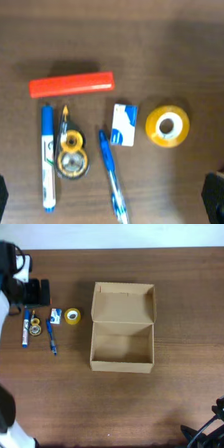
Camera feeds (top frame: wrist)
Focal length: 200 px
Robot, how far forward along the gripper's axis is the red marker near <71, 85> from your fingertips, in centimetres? 16.7 cm.
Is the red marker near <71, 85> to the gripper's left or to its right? Left.
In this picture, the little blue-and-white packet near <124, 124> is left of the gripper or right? Right.
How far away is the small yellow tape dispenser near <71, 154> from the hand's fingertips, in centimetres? 18.1 cm.
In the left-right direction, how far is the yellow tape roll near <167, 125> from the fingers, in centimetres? 8.7 cm right.
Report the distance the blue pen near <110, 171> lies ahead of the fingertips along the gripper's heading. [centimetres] 14.3 cm.
